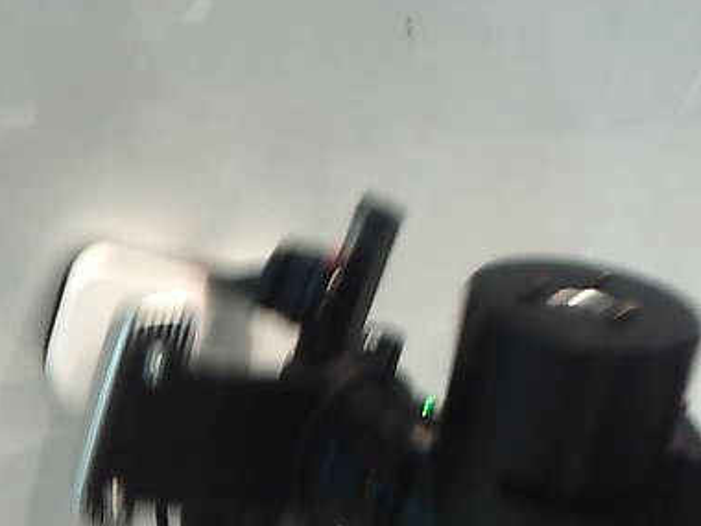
<question>In this picture, how far from the camera is pixel (511, 244)? Use a full sentence.</question>
<answer>From the viewpoint of this photo, pixel (511, 244) is 0.493 m away.</answer>
<question>Depth estimate for pixel (268, 185), please. Use a full sentence.</question>
<answer>Pixel (268, 185) has a depth from the camera of 0.382 m.</answer>
<question>Not the pixel distance, the real one: how far is pixel (268, 185) from pixel (115, 181)? Tell me briefly.</question>
<answer>Straight-line distance, pixel (268, 185) to pixel (115, 181): 0.073 m.</answer>
<question>Need to know the nearer one: pixel (72, 59) or pixel (283, 56). Use a full sentence.</question>
<answer>Out of pixel (72, 59) and pixel (283, 56), closest to the camera is pixel (72, 59).</answer>
<question>From where this photo was taken, how far away is pixel (47, 152)? Use a full sentence.</question>
<answer>Looking through the camera, pixel (47, 152) is about 0.320 m away.</answer>
<question>Tell me the distance from the camera to pixel (26, 141). Use a full sentence.</question>
<answer>The picture puts pixel (26, 141) at a depth of 0.314 m.</answer>
